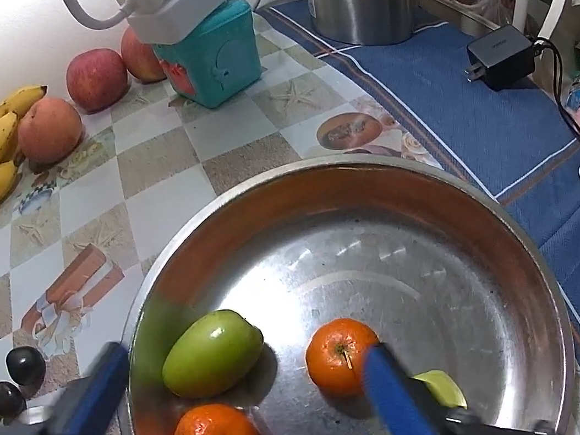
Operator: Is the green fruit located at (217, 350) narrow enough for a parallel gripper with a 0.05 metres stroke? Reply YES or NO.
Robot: YES
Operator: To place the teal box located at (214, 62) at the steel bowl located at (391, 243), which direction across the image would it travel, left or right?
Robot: Right
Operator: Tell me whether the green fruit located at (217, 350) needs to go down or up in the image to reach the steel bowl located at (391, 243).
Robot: Up
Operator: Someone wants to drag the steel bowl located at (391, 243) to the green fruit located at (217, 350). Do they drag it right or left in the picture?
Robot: Left
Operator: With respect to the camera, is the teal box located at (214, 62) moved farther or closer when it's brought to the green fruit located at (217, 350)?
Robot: Closer
